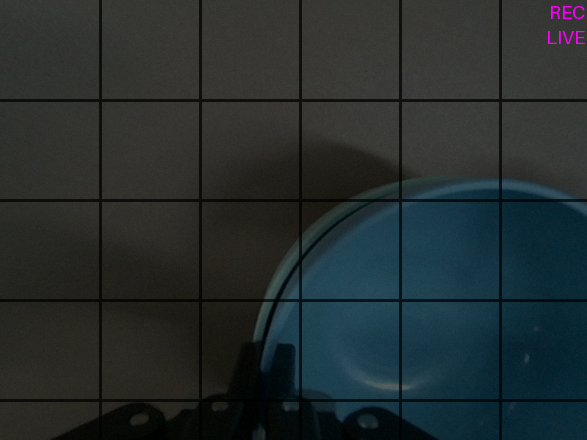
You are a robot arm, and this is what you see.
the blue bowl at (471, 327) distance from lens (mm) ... 190
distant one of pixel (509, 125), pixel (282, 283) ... pixel (509, 125)
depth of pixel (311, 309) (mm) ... 178
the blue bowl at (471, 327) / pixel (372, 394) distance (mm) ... 49
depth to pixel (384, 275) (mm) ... 183
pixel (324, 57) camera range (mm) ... 191
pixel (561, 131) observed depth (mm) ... 215
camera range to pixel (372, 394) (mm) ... 193
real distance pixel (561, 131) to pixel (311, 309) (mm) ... 147
